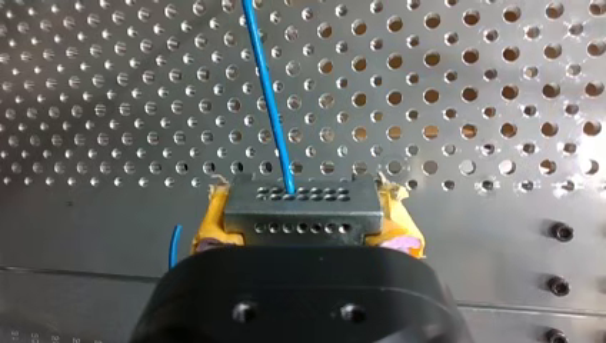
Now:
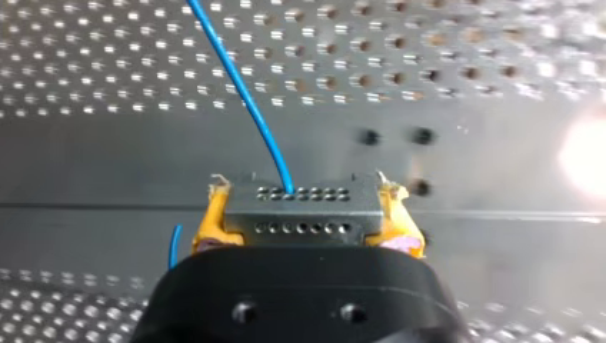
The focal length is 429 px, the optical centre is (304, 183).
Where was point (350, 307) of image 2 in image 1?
on the gripper
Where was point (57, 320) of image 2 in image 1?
out of view
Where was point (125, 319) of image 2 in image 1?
out of view
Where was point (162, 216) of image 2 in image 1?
hidden
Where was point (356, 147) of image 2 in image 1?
[541, 238]
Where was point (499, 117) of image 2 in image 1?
out of view
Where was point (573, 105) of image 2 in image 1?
out of view
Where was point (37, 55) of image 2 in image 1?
[164, 120]
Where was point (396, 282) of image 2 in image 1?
on the gripper
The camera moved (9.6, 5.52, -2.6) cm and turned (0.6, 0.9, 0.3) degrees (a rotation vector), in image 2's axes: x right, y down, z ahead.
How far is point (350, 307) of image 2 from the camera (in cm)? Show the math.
In image 1: it moves with the camera, so can't triangulate
Depth by eye ≈ 7.6 cm
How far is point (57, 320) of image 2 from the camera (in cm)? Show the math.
In image 1: out of view, so can't triangulate
Depth by eye ≈ 33.3 cm
